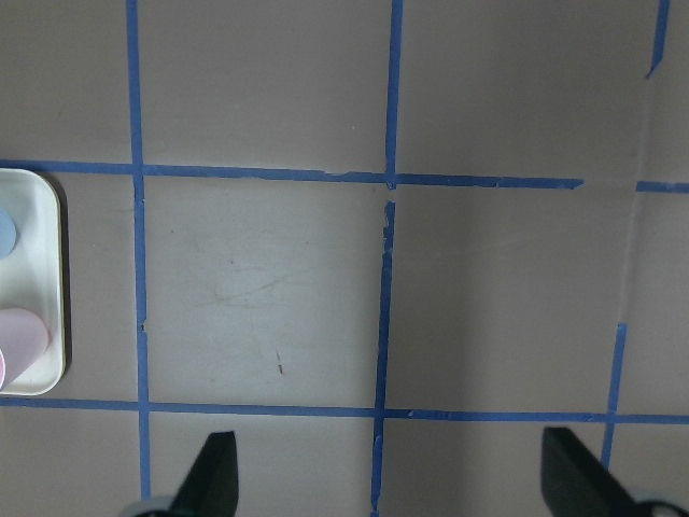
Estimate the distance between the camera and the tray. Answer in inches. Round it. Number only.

19

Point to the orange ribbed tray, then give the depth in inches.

no orange ribbed tray in view

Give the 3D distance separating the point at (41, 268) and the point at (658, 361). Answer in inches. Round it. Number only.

25

